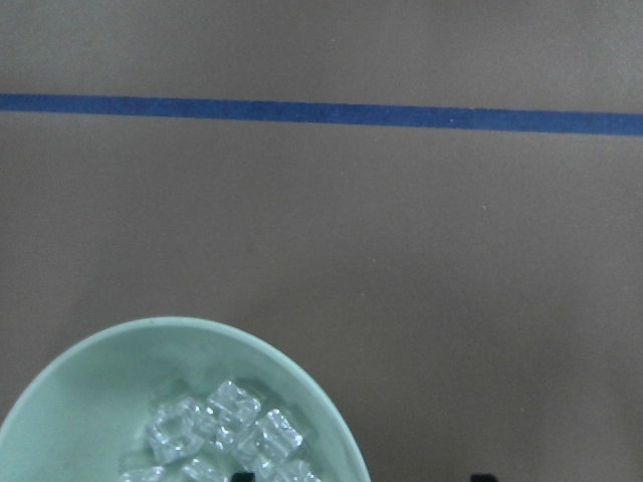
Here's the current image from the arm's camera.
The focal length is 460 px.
Compute the norm of the vector from the surface at (x=400, y=194) to the surface at (x=308, y=170).
A. 0.9 inches
B. 1.7 inches
B. 1.7 inches
Find the depth of the surface at (x=351, y=362).
A. 7.7 inches
B. 2.9 inches
C. 4.8 inches
D. 12.5 inches
A. 7.7 inches
Okay, the surface at (x=48, y=435) versus the surface at (x=308, y=170): which one's closer to the camera?
A. the surface at (x=48, y=435)
B. the surface at (x=308, y=170)
A. the surface at (x=48, y=435)
